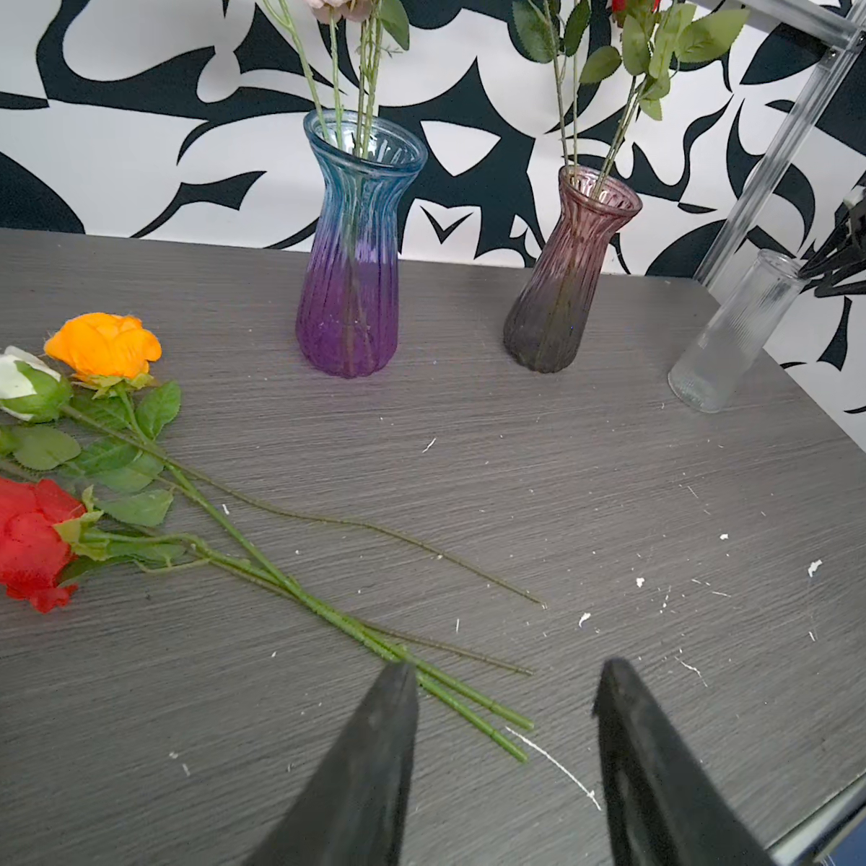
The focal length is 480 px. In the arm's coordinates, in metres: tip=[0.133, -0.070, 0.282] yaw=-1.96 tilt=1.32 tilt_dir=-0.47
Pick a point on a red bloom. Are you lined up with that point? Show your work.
Red bloom: pixel (6, 545)
Spot straight below the gripper: below the image
Offset right in the image: about -0.235 m
Offset up in the image: about 0.124 m
Image right, in the arm's axes = (cos(yaw), sin(yaw)) = (cos(-1.96), sin(-1.96)) = (-0.379, -0.925)
Image up, in the arm's axes = (-sin(yaw), cos(yaw)) = (0.925, -0.379)
Move = offset right * image right + offset up * image up = -0.235 * (-0.379, -0.925) + 0.124 * (0.925, -0.379) = (0.204, 0.170) m
Target = tip + move = (0.133, -0.070) + (0.204, 0.170) = (0.337, 0.100) m
Distance to move = sqrt(0.204^2 + 0.170^2) = 0.266 m
Lined up (within 0.02 m)? 0.266 >= 0.02, so no
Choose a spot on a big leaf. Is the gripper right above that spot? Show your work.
Big leaf: pixel (45, 446)
Spot straight below the gripper: below the image
Offset right in the image: about -0.287 m
Offset up in the image: about 0.224 m
Image right, in the arm's axes = (cos(yaw), sin(yaw)) = (cos(-1.96), sin(-1.96)) = (-0.379, -0.925)
Image up, in the arm's axes = (-sin(yaw), cos(yaw)) = (0.925, -0.379)
Move = offset right * image right + offset up * image up = -0.287 * (-0.379, -0.925) + 0.224 * (0.925, -0.379) = (0.316, 0.181) m
Target = tip + move = (0.133, -0.070) + (0.316, 0.181) = (0.449, 0.111) m
Distance to move = sqrt(0.316^2 + 0.181^2) = 0.364 m
Lined up (within 0.02 m)? 0.364 >= 0.02, so no
